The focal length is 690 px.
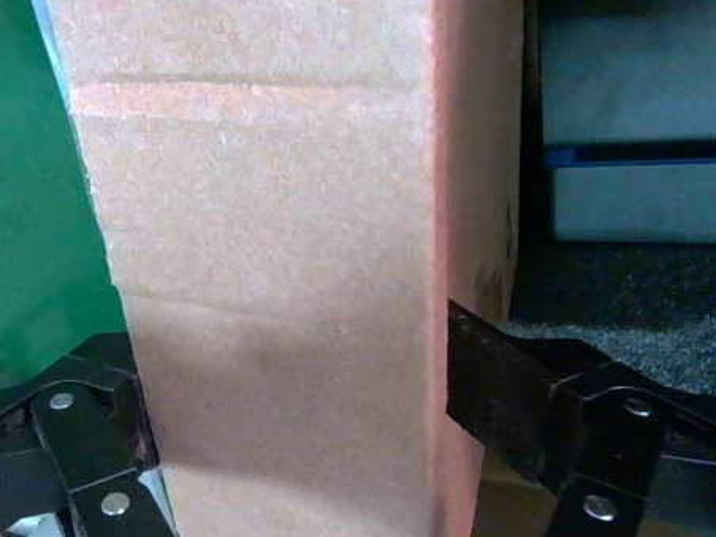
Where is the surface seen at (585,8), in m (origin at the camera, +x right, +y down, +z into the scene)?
(0.099, -0.115, 0.322)

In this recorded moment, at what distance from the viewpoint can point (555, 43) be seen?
331 millimetres

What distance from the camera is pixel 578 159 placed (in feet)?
1.124

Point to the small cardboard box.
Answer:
[278, 285]

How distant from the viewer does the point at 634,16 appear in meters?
0.319

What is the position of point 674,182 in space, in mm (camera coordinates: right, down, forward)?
(138, -38, 325)

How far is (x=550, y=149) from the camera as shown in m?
0.346

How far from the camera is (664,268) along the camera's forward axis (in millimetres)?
320

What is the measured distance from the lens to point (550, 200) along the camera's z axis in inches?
13.51

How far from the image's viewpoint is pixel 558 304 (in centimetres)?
31.0

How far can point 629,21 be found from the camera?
0.320 metres
